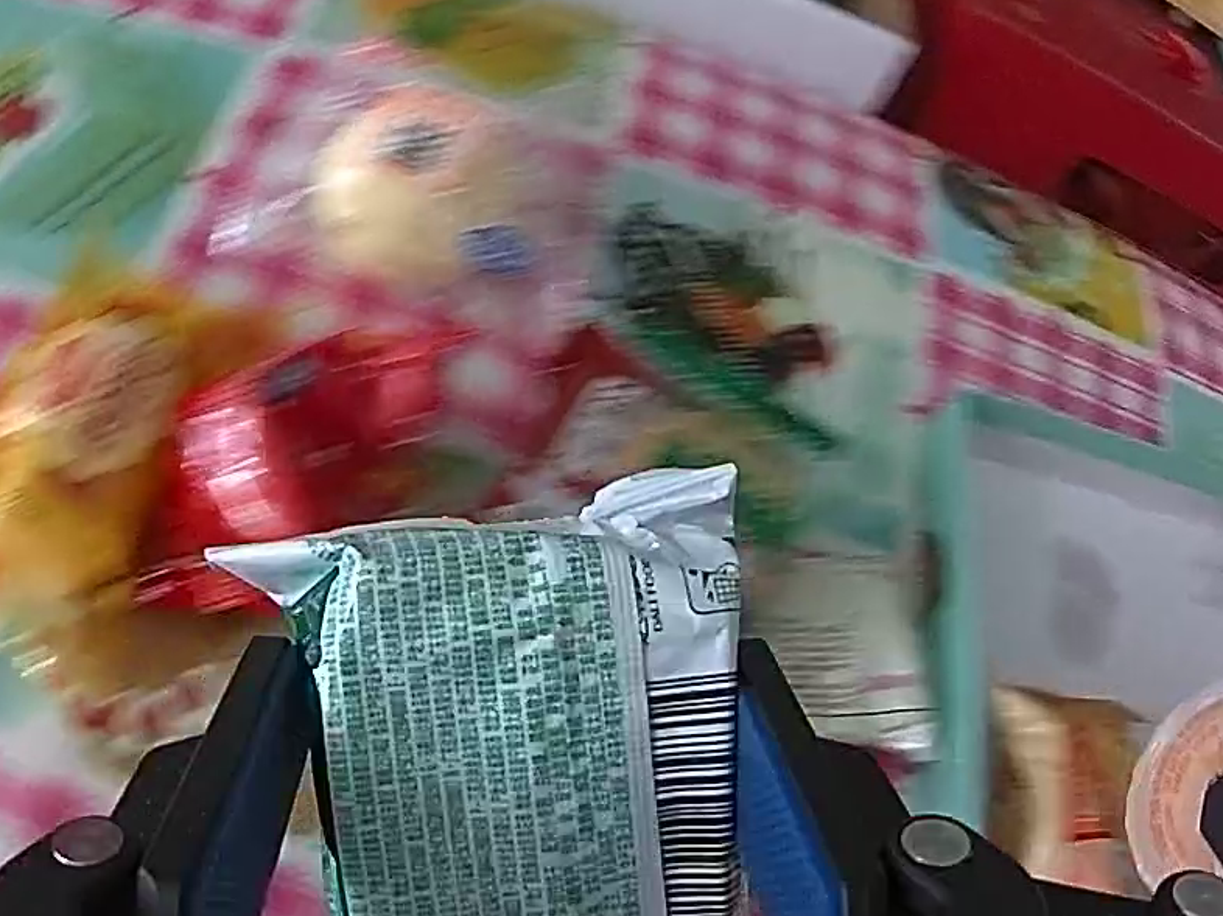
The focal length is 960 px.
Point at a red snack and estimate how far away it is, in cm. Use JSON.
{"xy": [291, 447], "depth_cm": 19.9}
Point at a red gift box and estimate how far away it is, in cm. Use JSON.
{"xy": [1052, 75], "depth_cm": 40.7}
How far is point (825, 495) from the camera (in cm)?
28.7
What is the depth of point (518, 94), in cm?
33.0
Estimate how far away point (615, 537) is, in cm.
11.5
